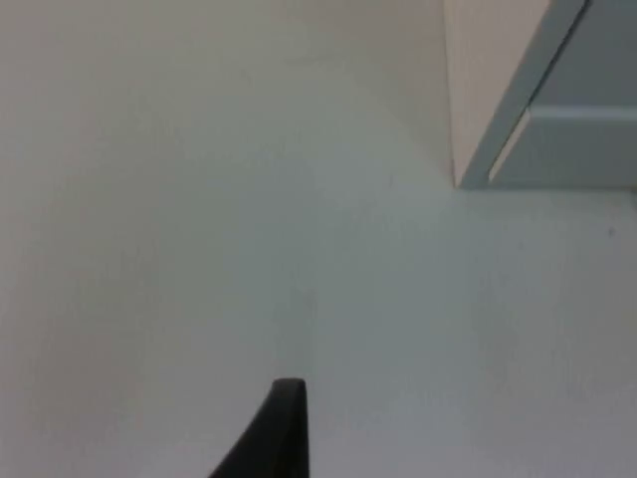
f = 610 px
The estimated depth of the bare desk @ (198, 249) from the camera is 39 centimetres.
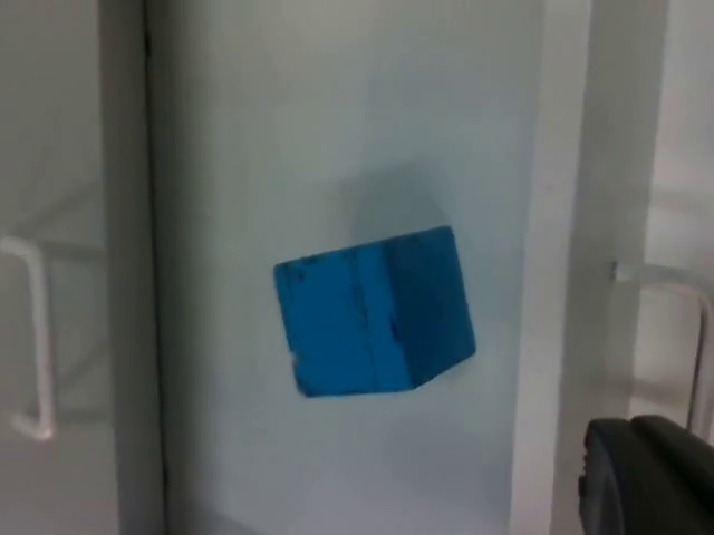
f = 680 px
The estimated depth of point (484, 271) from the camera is 26 centimetres.
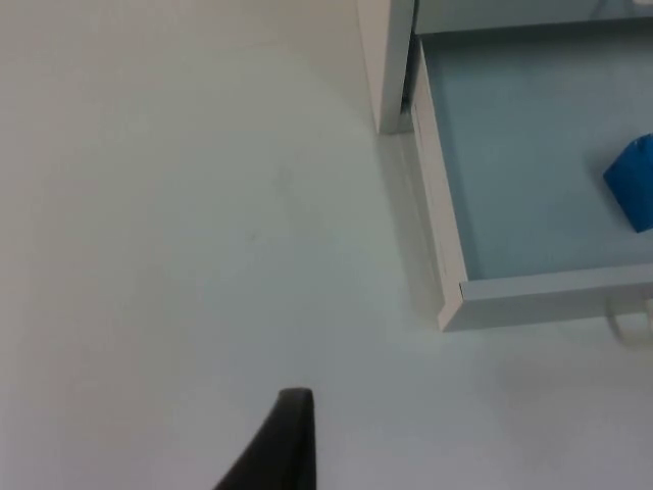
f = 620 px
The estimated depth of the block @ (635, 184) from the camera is 42 centimetres.
